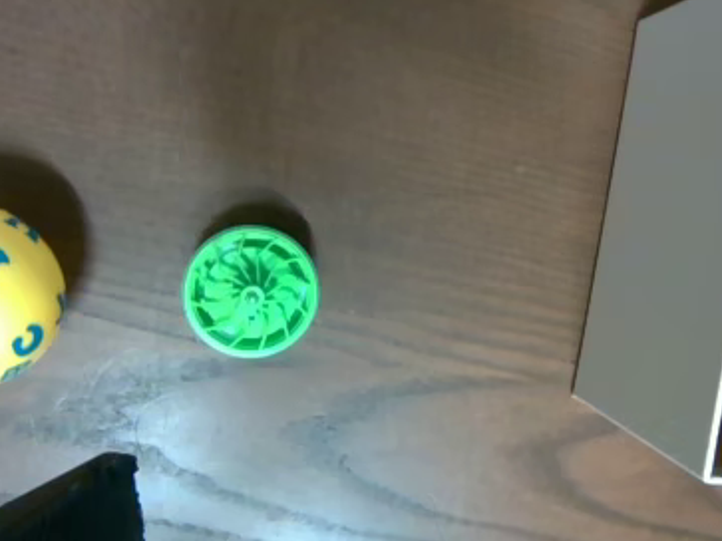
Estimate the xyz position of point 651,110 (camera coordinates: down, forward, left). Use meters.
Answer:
(-0.072, 0.275, -0.130)

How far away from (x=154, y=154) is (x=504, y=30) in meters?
0.161

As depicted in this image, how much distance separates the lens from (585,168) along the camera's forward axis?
0.300m

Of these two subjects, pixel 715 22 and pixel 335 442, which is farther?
pixel 335 442

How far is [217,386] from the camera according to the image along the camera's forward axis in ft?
0.933

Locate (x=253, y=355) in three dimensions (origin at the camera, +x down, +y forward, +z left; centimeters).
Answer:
(3.3, 26.1, 4.1)

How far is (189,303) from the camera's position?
0.255 metres

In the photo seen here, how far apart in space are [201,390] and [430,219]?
0.123 m

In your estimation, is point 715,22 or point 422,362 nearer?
point 715,22

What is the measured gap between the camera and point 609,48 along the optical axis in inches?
11.65

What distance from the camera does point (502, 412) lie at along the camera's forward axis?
1.006ft

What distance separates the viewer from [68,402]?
27.6 centimetres

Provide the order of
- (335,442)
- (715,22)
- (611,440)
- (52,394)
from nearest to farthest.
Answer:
(715,22) → (52,394) → (335,442) → (611,440)

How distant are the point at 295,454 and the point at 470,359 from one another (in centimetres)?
9.0

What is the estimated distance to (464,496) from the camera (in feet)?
1.012

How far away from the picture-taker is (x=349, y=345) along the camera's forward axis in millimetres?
291

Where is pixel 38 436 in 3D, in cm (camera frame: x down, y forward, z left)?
(6.7, 27.5, 12.8)

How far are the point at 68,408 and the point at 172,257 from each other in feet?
0.241

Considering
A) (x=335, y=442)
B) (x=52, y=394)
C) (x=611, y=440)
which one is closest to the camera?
(x=52, y=394)

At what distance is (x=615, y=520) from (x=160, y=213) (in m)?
0.268

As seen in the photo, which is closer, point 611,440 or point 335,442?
point 335,442

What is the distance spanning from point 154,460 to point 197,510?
29mm

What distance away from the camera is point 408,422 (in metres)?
0.300
